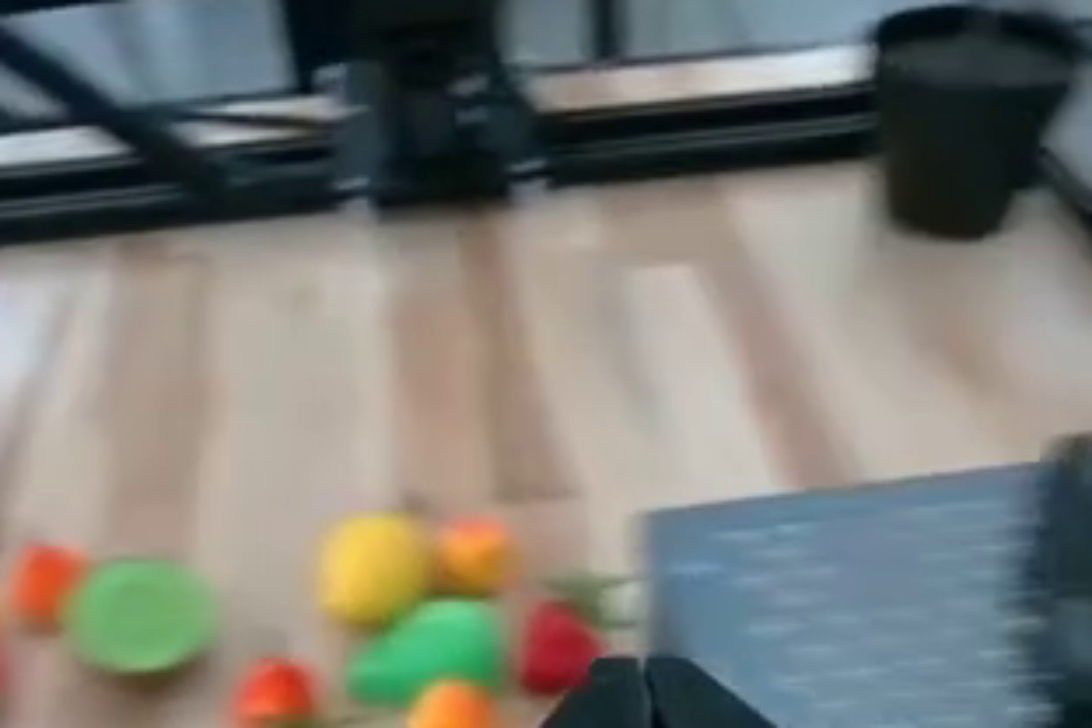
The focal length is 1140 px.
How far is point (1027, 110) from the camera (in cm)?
59.5
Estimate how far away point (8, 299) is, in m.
0.66
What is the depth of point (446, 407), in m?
0.56
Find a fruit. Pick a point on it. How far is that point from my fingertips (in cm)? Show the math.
Where the fingertips would meet: pixel (646, 703), depth ≈ 10.9 cm
Fruit: pixel (439, 645), depth ≈ 42.2 cm
Ahead = object depth − fingertip depth = 42.2 − 10.9 = 31.3 cm
Right of the fingertips ≈ -4.6 cm
Down from the fingertips ≈ 3.2 cm
Distance = √(ahead² + right² + down²) = √(31.3² + (-4.6)² + 3.2²) = 31.8 cm
